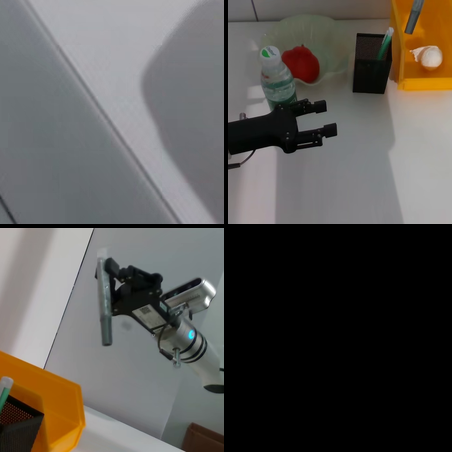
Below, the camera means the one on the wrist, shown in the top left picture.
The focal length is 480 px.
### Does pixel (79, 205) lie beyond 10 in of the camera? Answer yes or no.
yes

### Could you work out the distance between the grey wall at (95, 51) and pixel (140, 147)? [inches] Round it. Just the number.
5

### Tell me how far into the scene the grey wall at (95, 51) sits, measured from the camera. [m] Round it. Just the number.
0.60

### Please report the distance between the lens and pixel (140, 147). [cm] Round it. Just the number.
60

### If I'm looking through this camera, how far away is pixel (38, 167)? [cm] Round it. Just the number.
81

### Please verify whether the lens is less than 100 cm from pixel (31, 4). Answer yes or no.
yes

